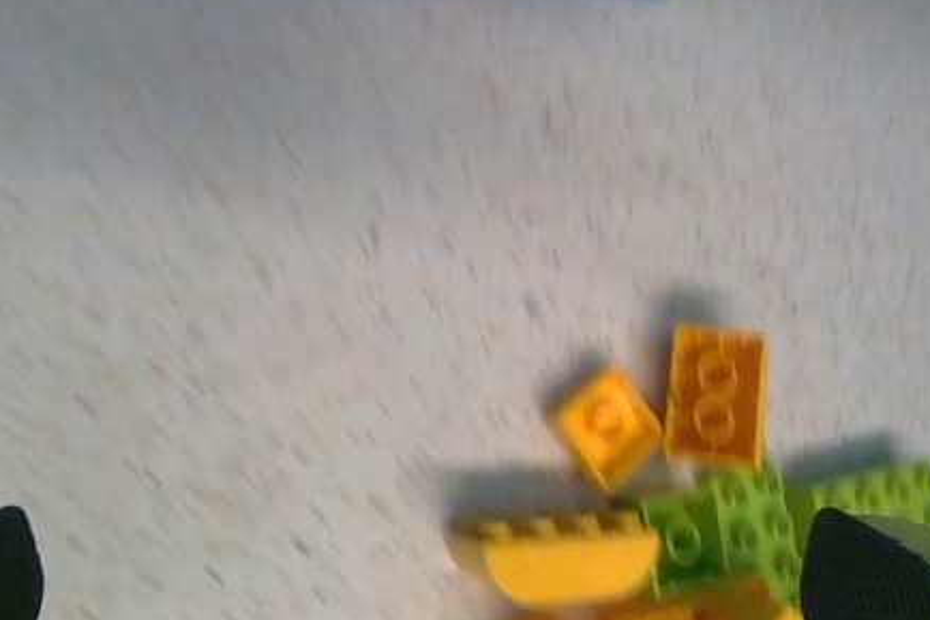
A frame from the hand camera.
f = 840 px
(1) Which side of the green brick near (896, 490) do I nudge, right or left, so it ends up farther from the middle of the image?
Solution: left
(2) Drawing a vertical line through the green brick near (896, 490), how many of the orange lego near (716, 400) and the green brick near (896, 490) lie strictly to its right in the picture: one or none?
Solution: none
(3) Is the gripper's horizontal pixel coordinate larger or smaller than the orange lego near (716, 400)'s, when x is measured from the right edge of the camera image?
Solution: larger
